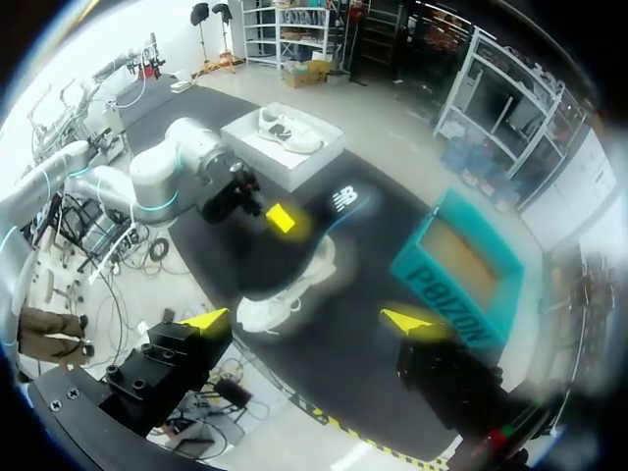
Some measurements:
[INFO] more remote of the insole at pixel x=341, y=204 and the white shoebox at pixel x=285, y=147: The white shoebox.
[INFO] closer one (the teal box at pixel x=456, y=257, the spot at pixel x=327, y=261): The spot at pixel x=327, y=261.
[INFO] farther of the spot at pixel x=438, y=195 and the spot at pixel x=406, y=403: The spot at pixel x=438, y=195.
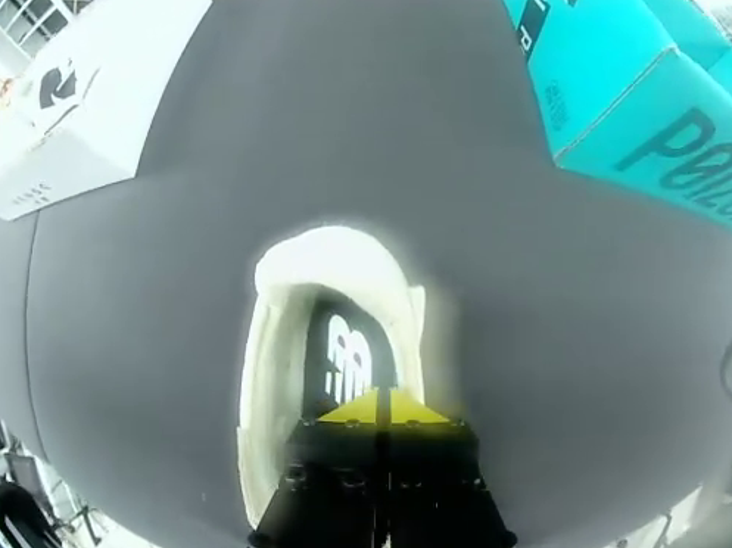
[INFO] more remote of the insole at pixel x=346, y=352 and the spot at pixel x=305, y=30: The spot at pixel x=305, y=30.
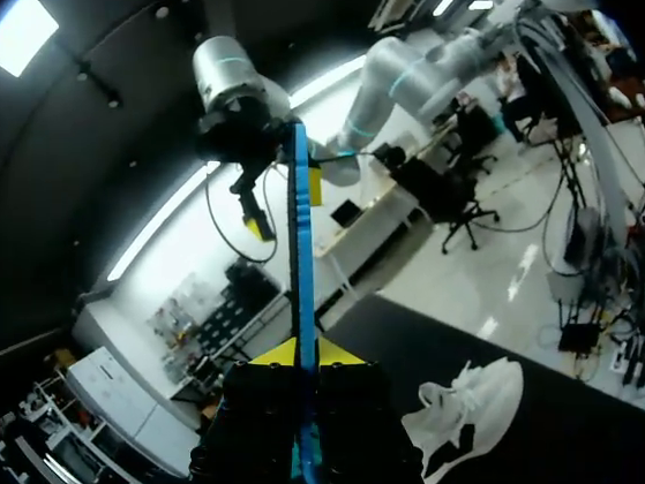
[INFO] more remote of the spot at pixel x=260, y=101 and the spot at pixel x=151, y=255: The spot at pixel x=151, y=255.
